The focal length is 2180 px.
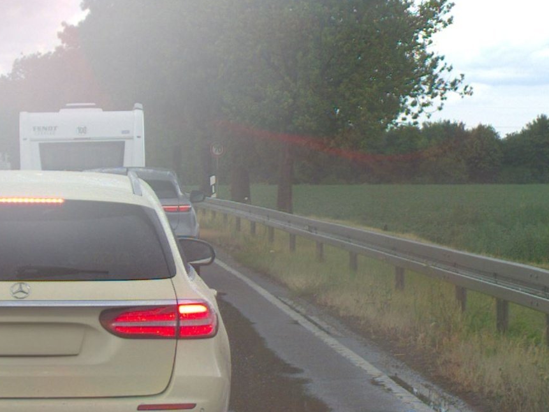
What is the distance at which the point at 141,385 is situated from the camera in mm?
8743

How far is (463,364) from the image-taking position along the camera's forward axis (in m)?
16.0

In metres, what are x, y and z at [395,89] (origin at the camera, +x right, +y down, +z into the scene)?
(3.60, -3.44, 65.08)

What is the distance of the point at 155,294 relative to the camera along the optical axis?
8781mm

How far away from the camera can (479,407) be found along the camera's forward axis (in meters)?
14.2

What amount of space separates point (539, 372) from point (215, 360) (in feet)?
19.2

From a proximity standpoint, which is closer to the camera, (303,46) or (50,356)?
(50,356)

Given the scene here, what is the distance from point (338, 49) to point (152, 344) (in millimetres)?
64805

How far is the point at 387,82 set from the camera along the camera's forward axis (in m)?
72.2

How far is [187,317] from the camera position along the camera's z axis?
8714 mm

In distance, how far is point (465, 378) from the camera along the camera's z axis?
15.2 metres

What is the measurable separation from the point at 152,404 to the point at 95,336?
0.36 m

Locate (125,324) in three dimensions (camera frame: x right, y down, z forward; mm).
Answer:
(-596, 471, 8724)

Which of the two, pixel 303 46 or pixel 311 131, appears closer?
pixel 303 46

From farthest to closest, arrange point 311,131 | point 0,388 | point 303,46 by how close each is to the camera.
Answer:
point 311,131, point 303,46, point 0,388

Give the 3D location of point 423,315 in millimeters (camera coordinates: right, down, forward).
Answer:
(1355, 994, 20047)

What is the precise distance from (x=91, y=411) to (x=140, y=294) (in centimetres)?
50

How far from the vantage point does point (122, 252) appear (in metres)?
8.71

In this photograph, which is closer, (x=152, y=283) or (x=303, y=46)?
(x=152, y=283)

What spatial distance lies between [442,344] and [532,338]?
2.47ft

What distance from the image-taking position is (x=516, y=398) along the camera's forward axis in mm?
13506

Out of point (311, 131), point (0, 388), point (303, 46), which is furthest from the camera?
point (311, 131)

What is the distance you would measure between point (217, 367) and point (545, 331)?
945 cm
